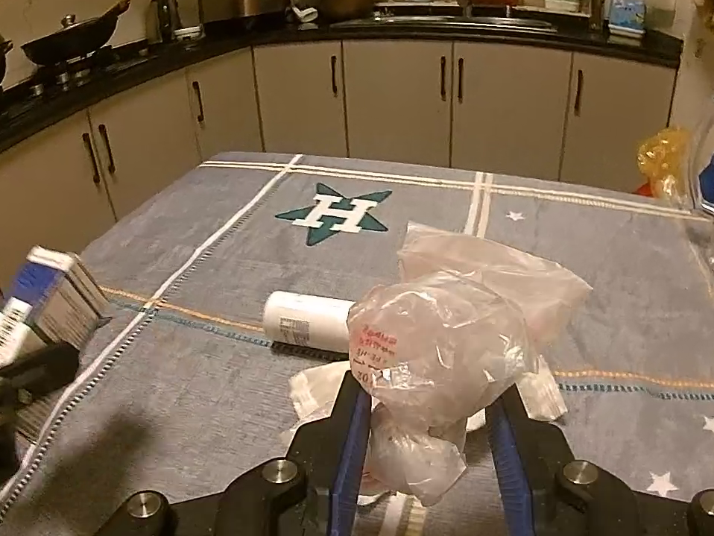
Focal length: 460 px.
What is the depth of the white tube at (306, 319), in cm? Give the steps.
Real size: about 2.9 cm
Endpoints: (303, 346), (310, 295)
Size in the image = sqrt((310 - 303)^2 + (346 - 295)^2) = 51 px
Distance = focal length * real size / size in the image = 460 * 2.9 / 51 = 26.2 cm
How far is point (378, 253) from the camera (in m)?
0.349
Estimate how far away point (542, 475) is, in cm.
7.4
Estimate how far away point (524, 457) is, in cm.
8.0
